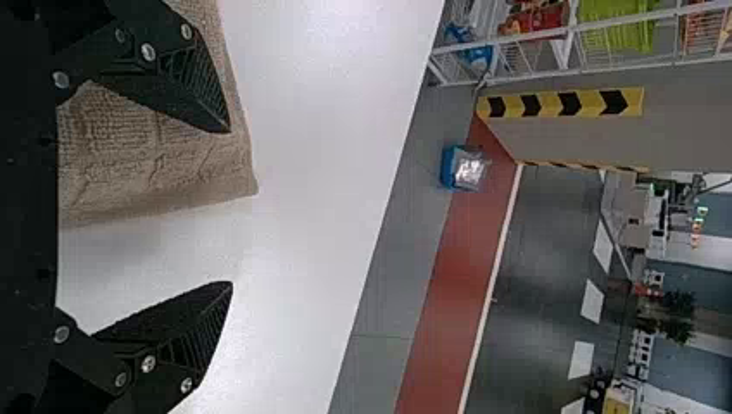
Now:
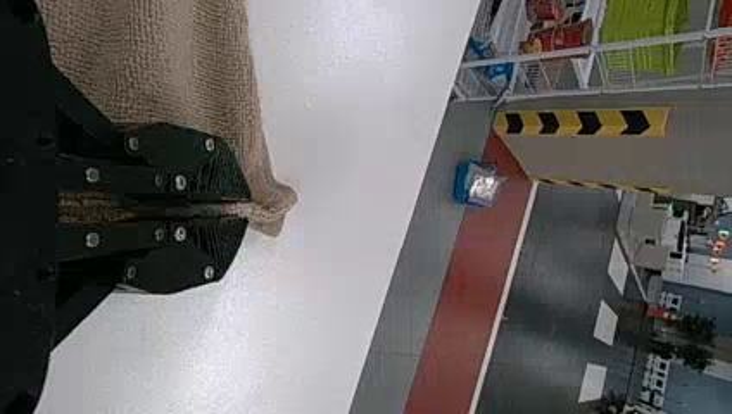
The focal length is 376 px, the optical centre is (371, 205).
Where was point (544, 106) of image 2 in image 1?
[526, 88]
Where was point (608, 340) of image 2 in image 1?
[595, 318]
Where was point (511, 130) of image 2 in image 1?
[494, 113]
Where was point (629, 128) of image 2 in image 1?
[608, 108]
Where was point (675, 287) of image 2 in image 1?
[658, 264]
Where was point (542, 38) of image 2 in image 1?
[520, 20]
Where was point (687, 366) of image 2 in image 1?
[670, 339]
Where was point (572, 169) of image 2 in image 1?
[555, 151]
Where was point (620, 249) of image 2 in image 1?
[605, 229]
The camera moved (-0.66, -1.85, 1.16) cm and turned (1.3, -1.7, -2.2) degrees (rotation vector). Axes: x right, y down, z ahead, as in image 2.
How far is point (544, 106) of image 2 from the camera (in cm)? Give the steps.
Same point in image 1: (526, 88)
Lens distortion: small
Without the rotation = (526, 88) rotated by (-1.3, 1.7, 2.2) degrees = (542, 102)
Shift in y = 102 - 106 = -4 px, too small to triangulate
Depth ≈ 194.7 cm
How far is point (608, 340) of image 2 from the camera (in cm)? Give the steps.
Same point in image 1: (595, 318)
Lens distortion: small
Without the rotation = (595, 318) rotated by (-1.3, 1.7, 2.2) degrees = (607, 339)
Shift in x = 607 - 608 = -1 px, too small to triangulate
Depth ≈ 621.6 cm
